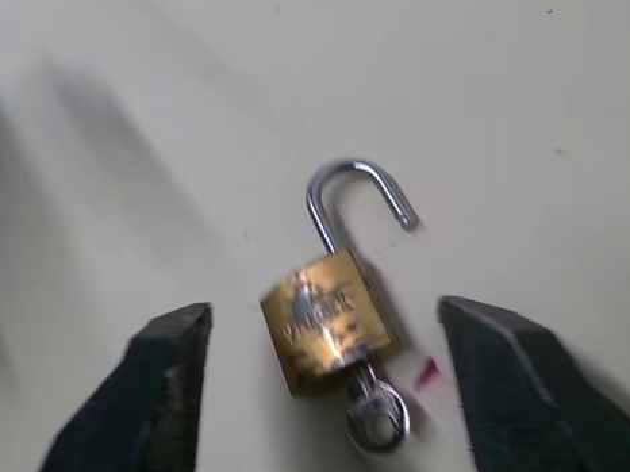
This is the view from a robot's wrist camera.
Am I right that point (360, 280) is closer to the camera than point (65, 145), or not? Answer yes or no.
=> Yes.
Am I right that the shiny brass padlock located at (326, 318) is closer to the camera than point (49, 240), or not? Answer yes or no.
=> Yes.
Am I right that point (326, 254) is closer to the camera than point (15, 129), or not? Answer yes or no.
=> Yes.
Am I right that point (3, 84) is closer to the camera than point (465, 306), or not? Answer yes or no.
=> No.
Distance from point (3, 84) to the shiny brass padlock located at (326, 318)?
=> About 0.212 m.
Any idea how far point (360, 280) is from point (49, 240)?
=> About 0.120 m.
